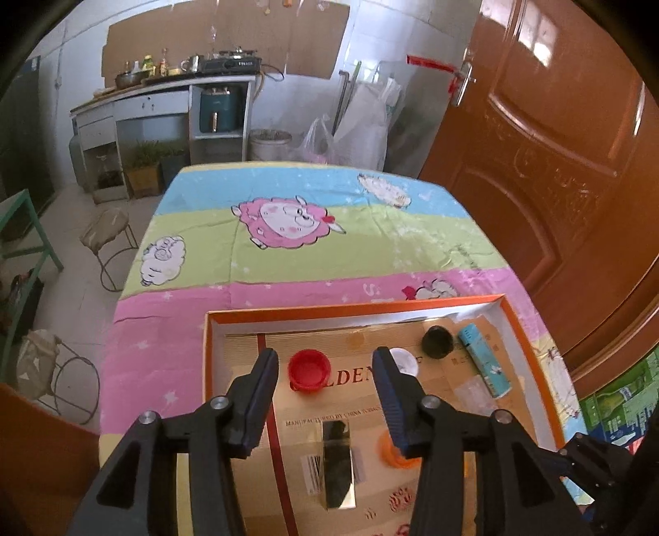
The estimated depth of point (157, 164) from the camera is 116.7 cm.
The z-distance from the camera to point (122, 358) is 14.7 cm.
From the camera, point (258, 211) is more distant than point (458, 419) by 23.2 cm.
Of point (459, 213) and point (368, 109), the camera is closer to point (459, 213).
Point (382, 282) is at a depth of 25.9 cm.
